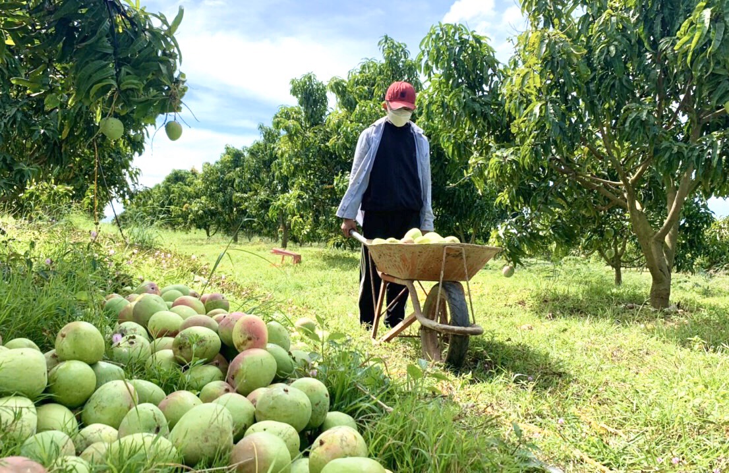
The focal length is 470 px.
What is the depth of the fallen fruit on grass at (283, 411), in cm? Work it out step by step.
Opposite edges: (257, 400), (311, 414)
Physical size ≈ 16.0 cm
Size in pixels = √((311 − 257)² + (414 − 400)²) = 56 px
Depth = focal length × physical size ÷ size in pixels = 470 × 16.0 ÷ 56 = 134.3 cm
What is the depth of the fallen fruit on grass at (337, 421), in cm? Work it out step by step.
Opposite edges: (321, 427), (357, 426)
Physical size ≈ 11.6 cm
Size in pixels = √((357 − 321)² + (427 − 426)²) = 36 px
Depth = focal length × physical size ÷ size in pixels = 470 × 11.6 ÷ 36 = 151.4 cm
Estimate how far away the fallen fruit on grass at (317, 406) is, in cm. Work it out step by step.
Opposite edges: (297, 379), (317, 427)
Physical size ≈ 16.5 cm
Size in pixels = √((317 − 297)² + (427 − 379)²) = 52 px
Depth = focal length × physical size ÷ size in pixels = 470 × 16.5 ÷ 52 = 149.1 cm
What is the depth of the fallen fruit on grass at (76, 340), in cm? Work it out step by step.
Opposite edges: (54, 343), (105, 343)
Physical size ≈ 15.2 cm
Size in pixels = 105 − 54 = 51 px
Depth = focal length × physical size ÷ size in pixels = 470 × 15.2 ÷ 51 = 140.1 cm
